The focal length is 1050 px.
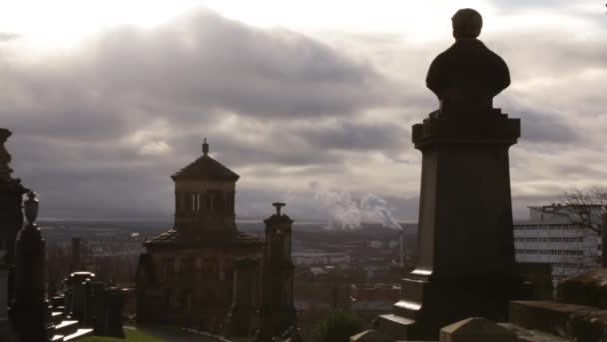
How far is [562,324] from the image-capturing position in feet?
32.7

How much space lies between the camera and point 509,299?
1241cm

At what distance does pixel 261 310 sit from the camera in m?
34.7

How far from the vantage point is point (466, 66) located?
41.5 feet

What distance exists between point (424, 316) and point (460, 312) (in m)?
0.43

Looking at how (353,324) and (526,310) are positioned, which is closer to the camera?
(526,310)

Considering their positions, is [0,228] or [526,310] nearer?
[526,310]

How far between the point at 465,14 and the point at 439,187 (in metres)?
2.17

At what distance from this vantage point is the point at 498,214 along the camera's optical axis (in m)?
12.6

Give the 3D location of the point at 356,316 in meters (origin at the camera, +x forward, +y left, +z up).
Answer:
(21.62, -1.10, -3.00)

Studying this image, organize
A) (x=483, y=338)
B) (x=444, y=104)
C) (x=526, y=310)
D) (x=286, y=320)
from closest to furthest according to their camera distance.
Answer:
(x=483, y=338) → (x=526, y=310) → (x=444, y=104) → (x=286, y=320)

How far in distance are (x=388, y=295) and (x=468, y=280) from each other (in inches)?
2345

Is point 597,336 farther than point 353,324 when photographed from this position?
No

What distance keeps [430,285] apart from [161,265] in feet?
127

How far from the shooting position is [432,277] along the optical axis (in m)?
12.3

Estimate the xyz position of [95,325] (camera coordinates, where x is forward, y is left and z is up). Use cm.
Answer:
(2781, 552, -409)

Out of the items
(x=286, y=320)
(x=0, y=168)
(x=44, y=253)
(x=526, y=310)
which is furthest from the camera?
(x=286, y=320)

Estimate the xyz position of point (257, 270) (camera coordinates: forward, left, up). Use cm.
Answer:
(3909, 173, -370)

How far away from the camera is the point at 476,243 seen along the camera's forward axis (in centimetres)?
1246

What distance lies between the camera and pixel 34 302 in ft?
61.8

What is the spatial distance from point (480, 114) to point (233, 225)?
4031 cm

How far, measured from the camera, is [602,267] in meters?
11.3

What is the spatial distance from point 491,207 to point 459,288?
106 cm
